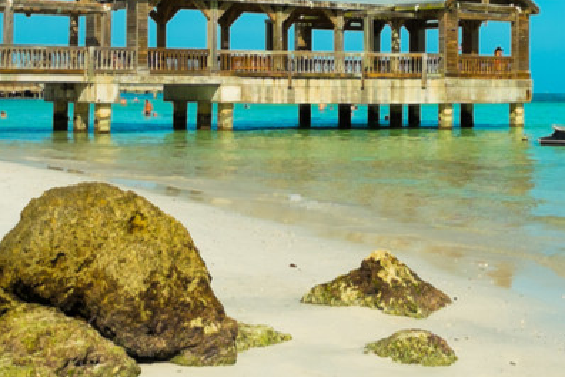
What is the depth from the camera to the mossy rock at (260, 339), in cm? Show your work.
Edges: (236, 337), (292, 337)
True span parallel to the image plane ~ 39.0 cm
Span in the image = 292 - 236 = 56 px
Focal length ~ 1070 px
Depth = focal length * true span / span in the image = 1070 * 39.0 / 56 = 745.2 cm
